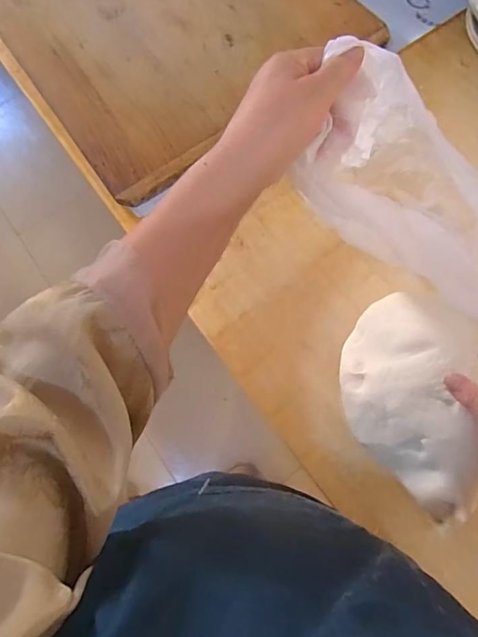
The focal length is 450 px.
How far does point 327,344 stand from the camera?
1.787 ft

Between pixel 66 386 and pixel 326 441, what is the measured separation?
0.34 m

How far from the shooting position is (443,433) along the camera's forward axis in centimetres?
41.6

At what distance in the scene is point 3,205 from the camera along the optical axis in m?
1.54

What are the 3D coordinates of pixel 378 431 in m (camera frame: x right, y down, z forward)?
(0.139, 0.111, 0.449)

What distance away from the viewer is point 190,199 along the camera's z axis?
282 millimetres

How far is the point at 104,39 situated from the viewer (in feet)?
2.23

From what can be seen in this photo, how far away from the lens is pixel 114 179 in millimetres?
628

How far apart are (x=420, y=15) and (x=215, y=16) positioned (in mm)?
326

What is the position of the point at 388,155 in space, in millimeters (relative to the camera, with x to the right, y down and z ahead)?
(196, -214, 561)

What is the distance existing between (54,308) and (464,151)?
1.993ft

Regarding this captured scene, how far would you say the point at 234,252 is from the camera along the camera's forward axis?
1.940 feet

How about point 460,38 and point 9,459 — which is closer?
point 9,459

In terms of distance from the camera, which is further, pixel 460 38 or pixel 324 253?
pixel 460 38

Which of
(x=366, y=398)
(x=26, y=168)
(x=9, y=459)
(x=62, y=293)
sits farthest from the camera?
(x=26, y=168)

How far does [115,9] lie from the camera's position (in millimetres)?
692

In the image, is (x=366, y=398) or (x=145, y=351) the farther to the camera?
(x=366, y=398)

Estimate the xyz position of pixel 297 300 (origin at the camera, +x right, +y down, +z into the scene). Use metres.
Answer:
(0.076, -0.025, 0.567)

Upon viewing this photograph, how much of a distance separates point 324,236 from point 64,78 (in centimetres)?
47.1

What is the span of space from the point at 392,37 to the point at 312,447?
2.050 ft

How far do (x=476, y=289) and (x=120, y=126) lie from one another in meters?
0.52

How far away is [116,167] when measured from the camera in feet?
2.06

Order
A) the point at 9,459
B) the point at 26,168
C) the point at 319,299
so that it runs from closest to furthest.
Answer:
the point at 9,459
the point at 319,299
the point at 26,168
